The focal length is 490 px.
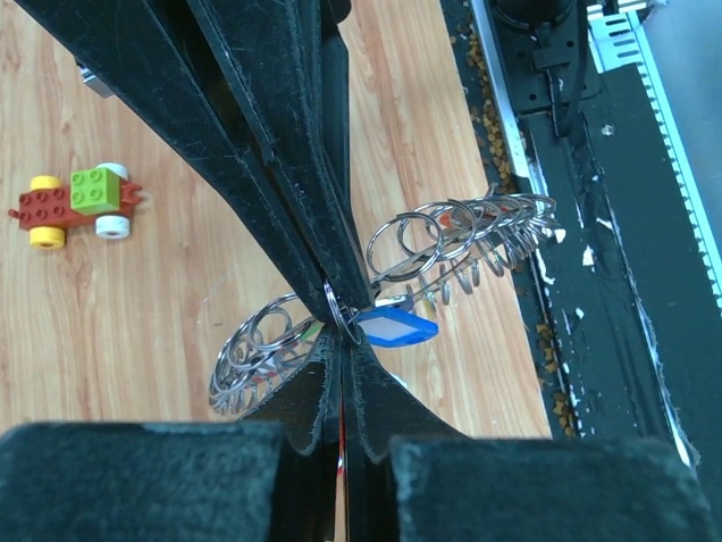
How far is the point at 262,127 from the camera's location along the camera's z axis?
3.61 inches

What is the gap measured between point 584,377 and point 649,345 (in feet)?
0.17

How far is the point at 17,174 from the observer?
0.46 m

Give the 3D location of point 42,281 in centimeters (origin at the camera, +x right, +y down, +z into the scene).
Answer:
(-28.8, 0.9, 43.2)

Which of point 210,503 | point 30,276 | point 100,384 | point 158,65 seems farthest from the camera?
point 30,276

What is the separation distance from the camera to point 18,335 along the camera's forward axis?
42.5cm

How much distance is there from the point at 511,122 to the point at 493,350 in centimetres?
19.1

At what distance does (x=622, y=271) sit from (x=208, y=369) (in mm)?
336

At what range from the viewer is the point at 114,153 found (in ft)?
1.48

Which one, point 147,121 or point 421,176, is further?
point 421,176

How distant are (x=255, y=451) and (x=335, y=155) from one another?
0.355 feet

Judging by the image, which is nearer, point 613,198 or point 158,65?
point 158,65

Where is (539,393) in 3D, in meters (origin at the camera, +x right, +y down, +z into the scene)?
(0.134, 0.092, 0.371)

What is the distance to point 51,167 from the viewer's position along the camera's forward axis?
455mm

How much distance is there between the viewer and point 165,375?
40.2 centimetres

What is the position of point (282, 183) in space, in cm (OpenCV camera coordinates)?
(-1.6, -1.8, 9.9)

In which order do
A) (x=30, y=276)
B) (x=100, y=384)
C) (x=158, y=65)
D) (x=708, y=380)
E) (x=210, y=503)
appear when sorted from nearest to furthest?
(x=210, y=503), (x=158, y=65), (x=708, y=380), (x=100, y=384), (x=30, y=276)

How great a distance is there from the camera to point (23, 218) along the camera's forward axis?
41.4 centimetres

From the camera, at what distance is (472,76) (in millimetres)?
445

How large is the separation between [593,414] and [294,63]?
359 millimetres

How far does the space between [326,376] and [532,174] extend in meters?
0.35

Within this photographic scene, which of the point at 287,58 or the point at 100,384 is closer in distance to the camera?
the point at 287,58

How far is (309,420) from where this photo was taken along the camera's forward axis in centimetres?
7.9
